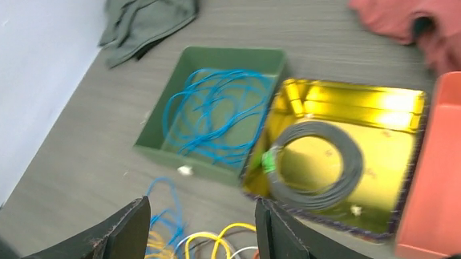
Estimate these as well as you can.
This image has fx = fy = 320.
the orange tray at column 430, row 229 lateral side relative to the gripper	Right
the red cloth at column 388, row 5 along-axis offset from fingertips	14.1 in
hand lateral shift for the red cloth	Right by 9.6 in
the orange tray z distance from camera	12.8 in
